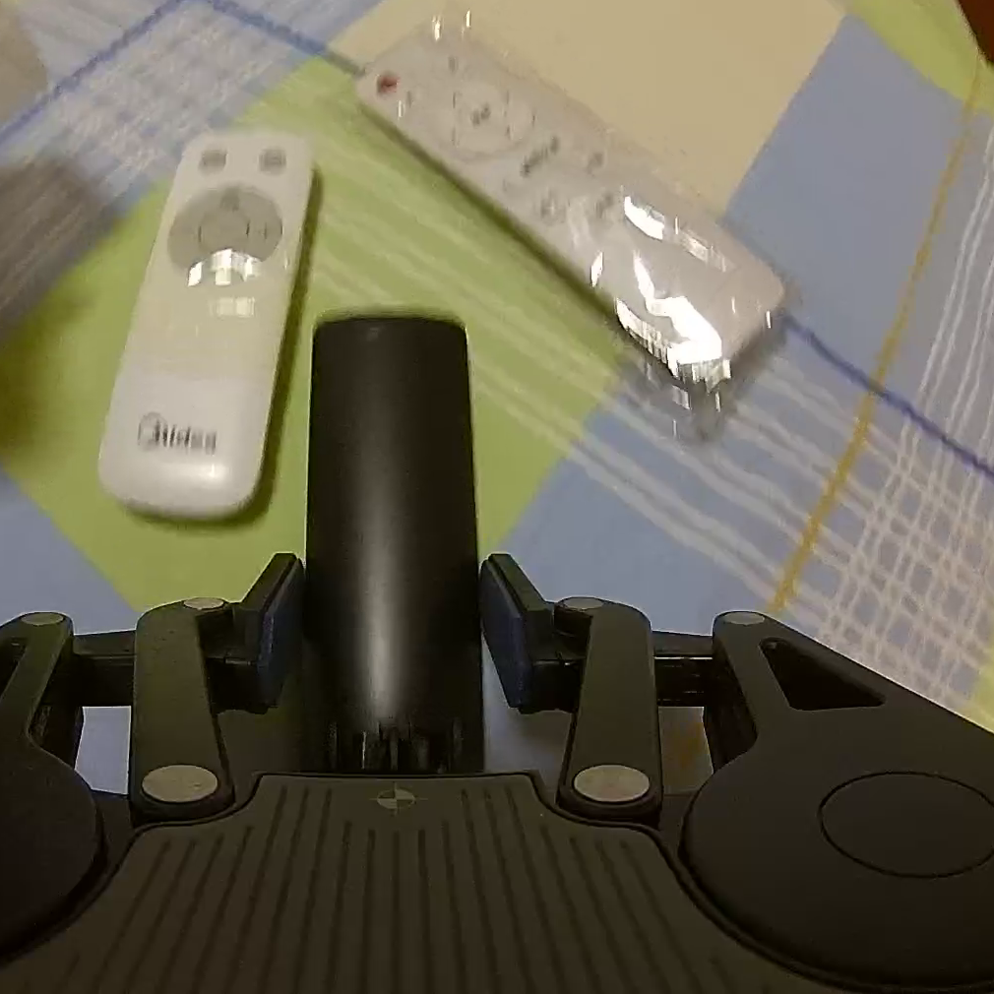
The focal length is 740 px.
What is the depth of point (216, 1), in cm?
24.7
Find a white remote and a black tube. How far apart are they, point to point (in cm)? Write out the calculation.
White remote: at (197, 378), depth ≈ 16.9 cm
Black tube: at (394, 529), depth ≈ 13.5 cm
Gap in the image plane ≈ 5.4 cm
Depth gap = 16.9 − 13.5 = 3.4 cm
Straight-line distance = √(gap in the image plane² + depth gap²) = √(5.4² + 3.4²) = 6.4 cm
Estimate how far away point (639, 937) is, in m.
0.04
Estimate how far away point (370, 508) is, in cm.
13.7
